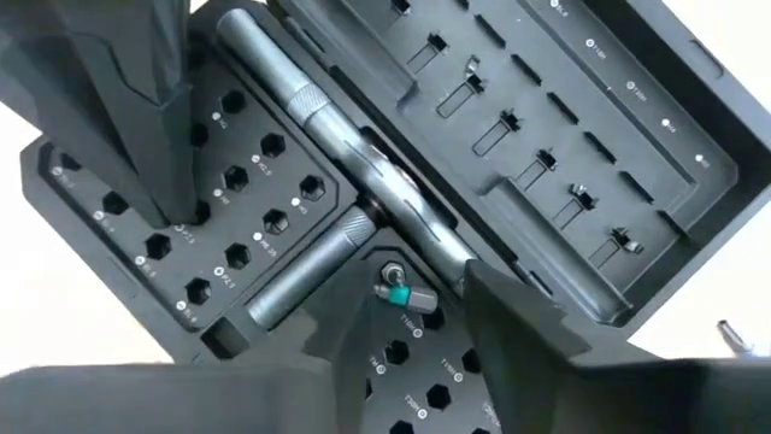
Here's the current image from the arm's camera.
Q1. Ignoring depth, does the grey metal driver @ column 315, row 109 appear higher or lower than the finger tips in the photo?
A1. Higher.

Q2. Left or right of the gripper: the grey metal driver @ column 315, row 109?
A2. Left.

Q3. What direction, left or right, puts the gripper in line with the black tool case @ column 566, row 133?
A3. Right.

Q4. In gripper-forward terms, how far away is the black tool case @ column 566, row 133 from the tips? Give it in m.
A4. 0.046 m.

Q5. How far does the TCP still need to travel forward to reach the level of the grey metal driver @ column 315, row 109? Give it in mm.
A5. 31 mm.

